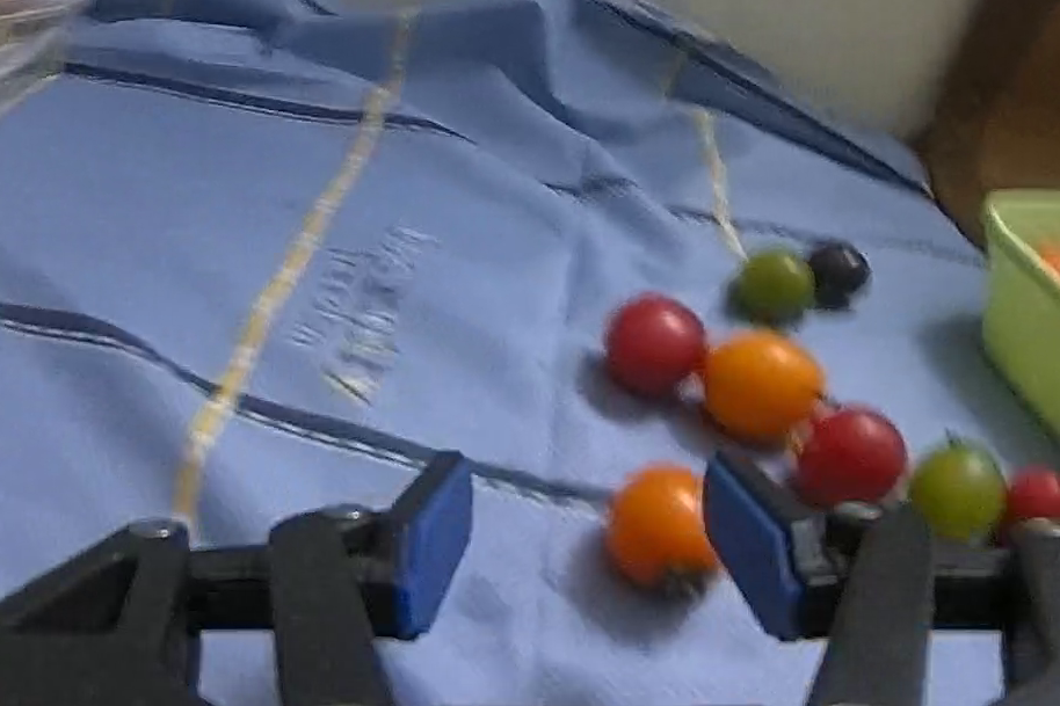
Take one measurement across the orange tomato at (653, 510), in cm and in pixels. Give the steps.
Real size ≈ 2.6 cm
Opposite edges: (645, 468), (668, 585)
Apparent size = sqrt((668 - 645)^2 + (585 - 468)^2) = 119 px
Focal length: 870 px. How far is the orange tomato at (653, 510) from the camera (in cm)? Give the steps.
Depth = focal length * real size / apparent size = 870 * 2.6 / 119 = 19.0 cm
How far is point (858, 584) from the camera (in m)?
0.084
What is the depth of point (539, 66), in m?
0.378
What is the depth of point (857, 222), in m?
0.369
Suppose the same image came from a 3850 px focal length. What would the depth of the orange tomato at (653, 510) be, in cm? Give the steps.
Depth = focal length * real size / apparent size = 3850 * 2.6 / 119 = 84.1 cm
